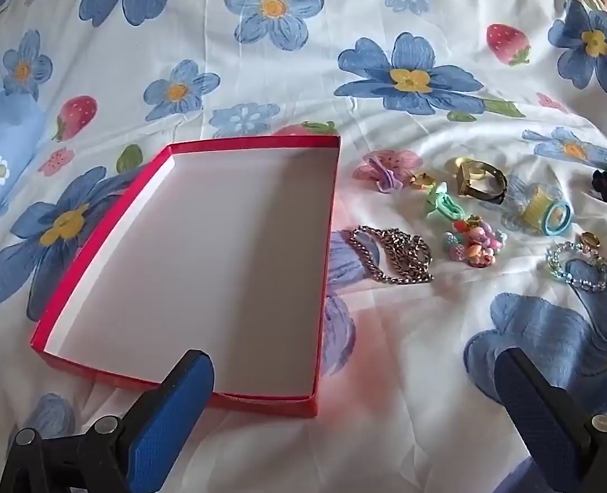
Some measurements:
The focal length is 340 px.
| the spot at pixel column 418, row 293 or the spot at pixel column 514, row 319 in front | spot at pixel column 514, row 319 |
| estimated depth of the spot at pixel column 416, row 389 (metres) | 0.188 |
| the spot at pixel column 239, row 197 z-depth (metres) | 0.360 |
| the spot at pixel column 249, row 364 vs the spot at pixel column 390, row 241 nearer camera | spot at pixel column 249, row 364 |
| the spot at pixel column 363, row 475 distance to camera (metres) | 0.152 |
